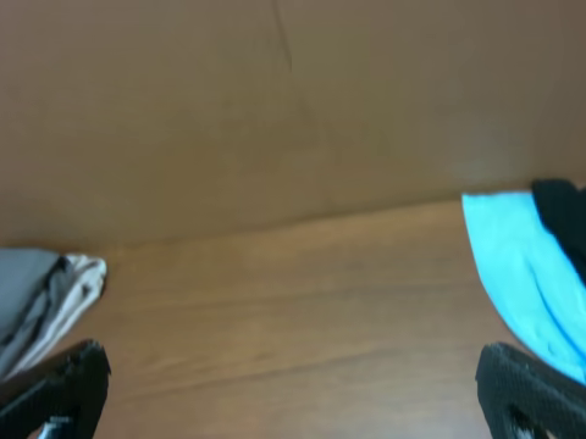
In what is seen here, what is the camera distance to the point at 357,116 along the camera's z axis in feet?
1.854

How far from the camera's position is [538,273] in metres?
0.508

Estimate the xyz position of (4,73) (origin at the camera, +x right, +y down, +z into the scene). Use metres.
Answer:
(-0.400, -0.202, 0.542)

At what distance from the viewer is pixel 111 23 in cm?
48.5

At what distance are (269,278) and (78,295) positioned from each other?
34.8cm

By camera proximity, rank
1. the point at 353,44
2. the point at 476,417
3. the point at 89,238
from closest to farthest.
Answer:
the point at 476,417, the point at 353,44, the point at 89,238

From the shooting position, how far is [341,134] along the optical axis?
0.589m

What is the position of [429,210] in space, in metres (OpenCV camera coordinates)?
(0.225, -0.015, 0.653)

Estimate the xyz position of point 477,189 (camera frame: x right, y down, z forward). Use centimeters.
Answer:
(30.2, -4.9, 64.5)

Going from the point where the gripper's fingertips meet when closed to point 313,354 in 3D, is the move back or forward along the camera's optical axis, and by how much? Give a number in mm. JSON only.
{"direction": "forward", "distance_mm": 431}

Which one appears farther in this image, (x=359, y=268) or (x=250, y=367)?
(x=359, y=268)

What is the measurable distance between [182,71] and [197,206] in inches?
10.10

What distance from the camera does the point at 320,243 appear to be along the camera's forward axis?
66.9 cm

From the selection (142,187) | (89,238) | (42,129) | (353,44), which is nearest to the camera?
(353,44)

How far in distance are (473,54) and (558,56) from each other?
4.13 inches

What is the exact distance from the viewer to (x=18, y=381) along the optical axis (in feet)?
0.228

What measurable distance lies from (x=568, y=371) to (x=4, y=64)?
78.9 cm

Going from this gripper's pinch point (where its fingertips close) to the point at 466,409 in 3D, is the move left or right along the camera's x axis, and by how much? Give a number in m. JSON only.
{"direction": "right", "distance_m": 0.190}

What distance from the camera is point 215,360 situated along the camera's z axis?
0.562 m

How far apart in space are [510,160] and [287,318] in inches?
16.33

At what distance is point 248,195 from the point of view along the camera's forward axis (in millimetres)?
686

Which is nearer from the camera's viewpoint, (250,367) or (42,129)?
(250,367)

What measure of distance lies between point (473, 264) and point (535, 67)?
26.8 centimetres

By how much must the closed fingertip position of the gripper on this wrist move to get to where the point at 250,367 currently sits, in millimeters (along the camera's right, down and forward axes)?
(-56, 167, 442)

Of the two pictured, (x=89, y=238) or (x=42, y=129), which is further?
(x=89, y=238)

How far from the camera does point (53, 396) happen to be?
0.242ft

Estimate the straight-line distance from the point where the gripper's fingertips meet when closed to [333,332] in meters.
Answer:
0.467
